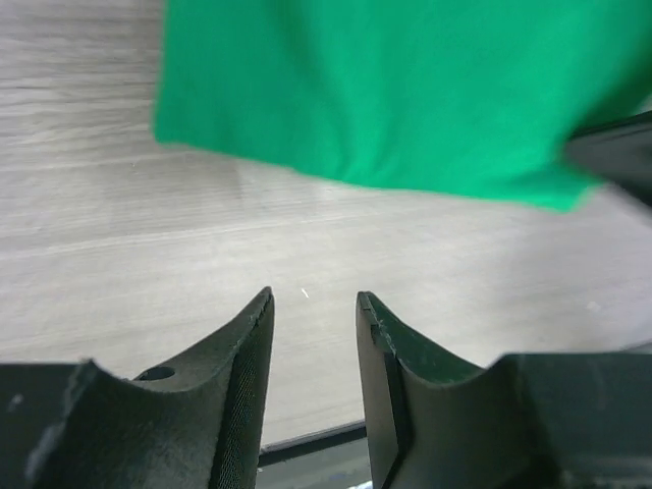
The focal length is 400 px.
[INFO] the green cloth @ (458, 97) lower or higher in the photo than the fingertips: higher
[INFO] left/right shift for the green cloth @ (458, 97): 6.2 cm to the right
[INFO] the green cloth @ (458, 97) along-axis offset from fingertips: 8.1 cm
